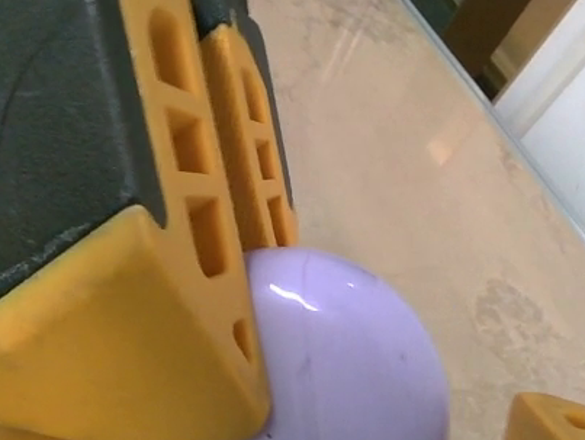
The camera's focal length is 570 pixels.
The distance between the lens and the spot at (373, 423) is 0.080 m.
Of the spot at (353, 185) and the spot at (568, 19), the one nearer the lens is the spot at (353, 185).
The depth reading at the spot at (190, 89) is 0.076 m.
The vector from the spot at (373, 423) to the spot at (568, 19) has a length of 0.720 m.
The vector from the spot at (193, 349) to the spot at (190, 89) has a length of 0.034 m.
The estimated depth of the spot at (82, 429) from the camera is 0.070 m.
